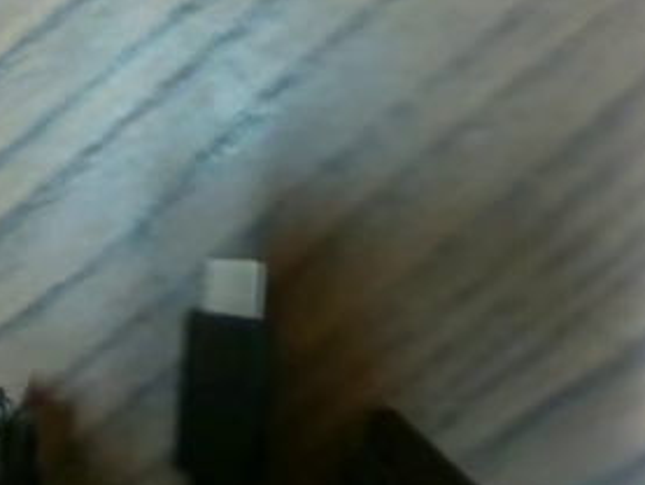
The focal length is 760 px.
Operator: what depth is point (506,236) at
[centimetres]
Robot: I'd say 10.6 centimetres.
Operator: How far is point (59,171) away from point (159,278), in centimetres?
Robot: Somewhere around 2.1 centimetres.
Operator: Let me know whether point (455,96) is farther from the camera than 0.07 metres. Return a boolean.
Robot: True
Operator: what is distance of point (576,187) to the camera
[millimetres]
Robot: It's 106 millimetres away.
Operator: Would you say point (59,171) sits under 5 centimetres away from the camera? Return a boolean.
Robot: False
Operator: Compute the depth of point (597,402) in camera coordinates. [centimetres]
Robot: 10.7 centimetres.
